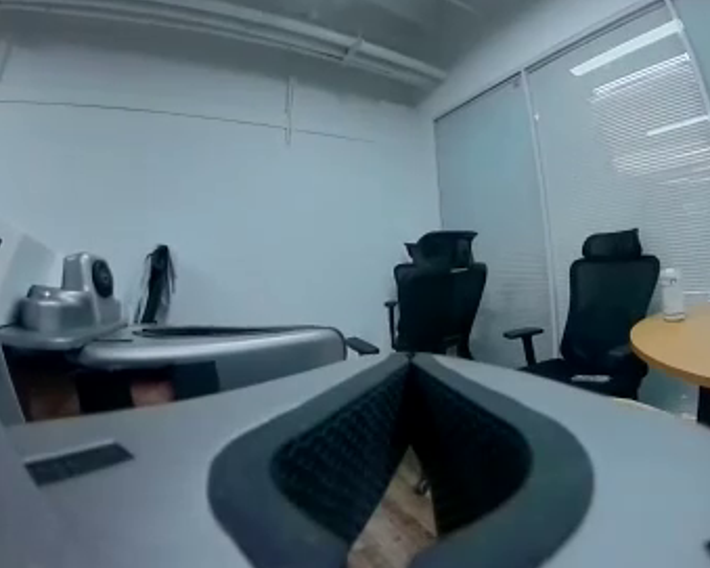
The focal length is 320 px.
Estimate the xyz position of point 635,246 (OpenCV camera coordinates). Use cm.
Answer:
(132.9, -11.0, 115.1)

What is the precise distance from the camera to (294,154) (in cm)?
244.2

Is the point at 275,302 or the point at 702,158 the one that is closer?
the point at 702,158

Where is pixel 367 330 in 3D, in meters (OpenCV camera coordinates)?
(0.101, 0.389, 2.722)

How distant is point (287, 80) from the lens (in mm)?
2377

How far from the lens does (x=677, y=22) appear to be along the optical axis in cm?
70.1

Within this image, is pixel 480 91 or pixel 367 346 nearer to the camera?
pixel 367 346

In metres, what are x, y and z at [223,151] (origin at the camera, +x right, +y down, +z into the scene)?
(-1.039, -0.951, 2.236)

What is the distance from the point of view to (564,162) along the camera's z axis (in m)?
1.557

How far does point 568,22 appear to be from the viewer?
1257 millimetres

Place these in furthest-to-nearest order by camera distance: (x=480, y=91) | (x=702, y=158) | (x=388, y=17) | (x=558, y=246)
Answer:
(x=388, y=17) → (x=480, y=91) → (x=558, y=246) → (x=702, y=158)

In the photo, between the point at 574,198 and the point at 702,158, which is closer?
the point at 702,158

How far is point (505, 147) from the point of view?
1963 mm

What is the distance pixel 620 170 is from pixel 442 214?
5.232 feet

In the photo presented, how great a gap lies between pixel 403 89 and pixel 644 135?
2.387 metres

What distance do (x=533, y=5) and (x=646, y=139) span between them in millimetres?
1358

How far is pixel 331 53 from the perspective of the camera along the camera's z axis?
2.079 m

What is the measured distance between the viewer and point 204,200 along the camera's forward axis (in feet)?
7.276

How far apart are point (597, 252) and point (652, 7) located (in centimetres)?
144.9

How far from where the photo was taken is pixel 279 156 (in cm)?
239.7

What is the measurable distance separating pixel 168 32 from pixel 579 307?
3.555 metres

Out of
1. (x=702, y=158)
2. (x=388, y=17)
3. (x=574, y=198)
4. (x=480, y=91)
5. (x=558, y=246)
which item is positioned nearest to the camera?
(x=702, y=158)

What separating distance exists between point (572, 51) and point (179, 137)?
2844 millimetres
